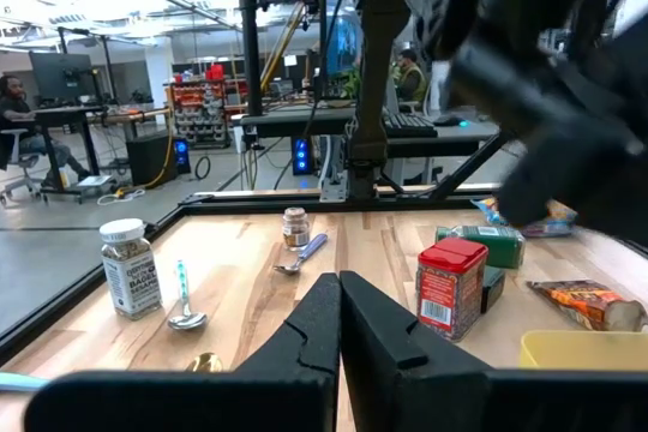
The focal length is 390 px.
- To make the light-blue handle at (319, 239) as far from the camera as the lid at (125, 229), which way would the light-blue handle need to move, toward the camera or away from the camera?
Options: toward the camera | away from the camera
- toward the camera
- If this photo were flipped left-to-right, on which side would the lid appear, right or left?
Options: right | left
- right
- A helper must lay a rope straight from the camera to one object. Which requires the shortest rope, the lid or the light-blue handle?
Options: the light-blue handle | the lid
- the lid
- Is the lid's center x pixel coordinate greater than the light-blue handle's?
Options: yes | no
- no
